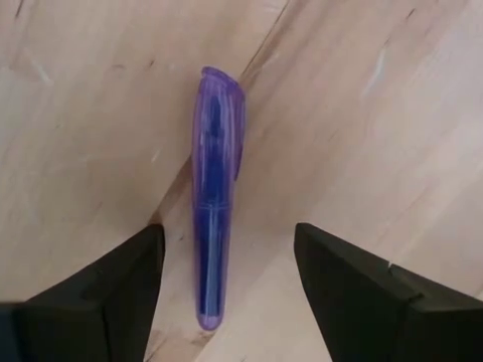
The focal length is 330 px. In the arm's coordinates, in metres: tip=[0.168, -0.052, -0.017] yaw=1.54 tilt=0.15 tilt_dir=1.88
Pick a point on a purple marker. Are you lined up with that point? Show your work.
Purple marker: pixel (216, 191)
Going straight down, the gripper lands at: (232, 240)
Error right in the picture ~ -0.007 m
Error up in the picture ~ 0.021 m
Picture right, in the arm's axes = (cos(yaw), sin(yaw)) = (cos(1.54), sin(1.54)) = (0.031, 1.000)
Picture up, in the arm's axes = (-sin(yaw), cos(yaw)) = (-1.000, 0.031)
Move = error right * picture right + error up * picture up = -0.007 * (0.031, 1.000) + 0.021 * (-1.000, 0.031) = (-0.021, -0.006) m
Goal = tip + move = (0.168, -0.052) + (-0.021, -0.006) = (0.147, -0.058) m
Distance to move = sqrt((-0.021)**2 + (-0.006)**2) = 0.022 m
Lined up (within 0.02 m)? 0.022 >= 0.02, so no
